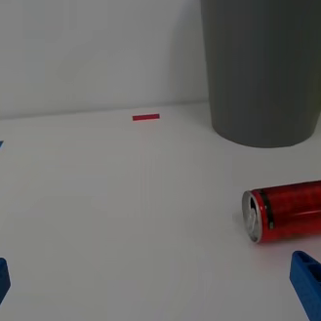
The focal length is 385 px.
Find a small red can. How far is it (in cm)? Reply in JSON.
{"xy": [300, 208], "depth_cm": 35.9}
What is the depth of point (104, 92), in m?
0.664
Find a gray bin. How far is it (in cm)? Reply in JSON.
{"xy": [272, 47], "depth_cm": 44.9}
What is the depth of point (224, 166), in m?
0.504
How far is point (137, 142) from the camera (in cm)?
57.4
